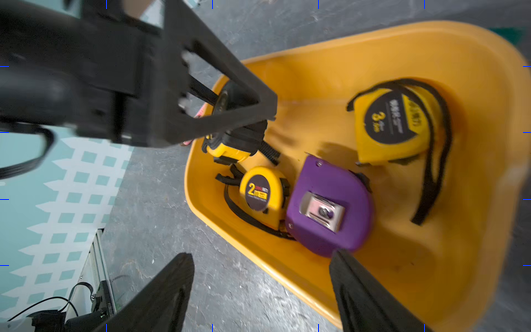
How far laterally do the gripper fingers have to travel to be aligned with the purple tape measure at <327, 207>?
51 mm to the right or so.
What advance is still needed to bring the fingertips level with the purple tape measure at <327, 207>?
Approximately 55 mm.
